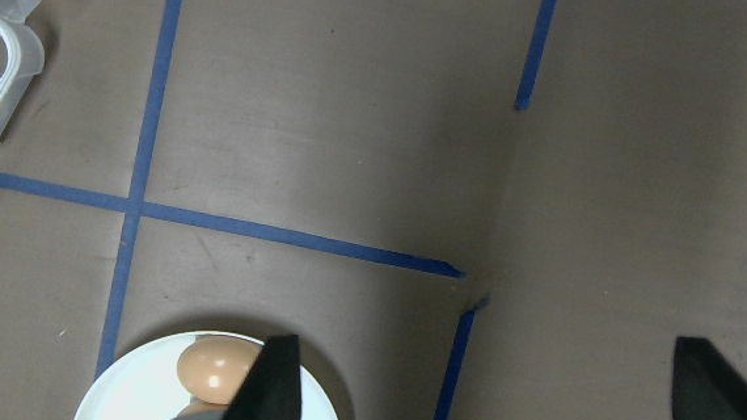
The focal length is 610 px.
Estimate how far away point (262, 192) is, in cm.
40.9
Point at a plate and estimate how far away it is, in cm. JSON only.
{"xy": [138, 394], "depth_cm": 41.3}
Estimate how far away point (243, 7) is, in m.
0.393
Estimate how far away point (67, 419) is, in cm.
41.8
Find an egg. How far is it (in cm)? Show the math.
Position in the image: (214, 365)
Edge pixels: (195, 397), (228, 338)
Size in pixels = sqrt((228 - 195)^2 + (397 - 338)^2) = 68 px
True size: about 4.3 cm
Depth = focal length * true size / size in pixels = 610 * 4.3 / 68 = 38.6 cm
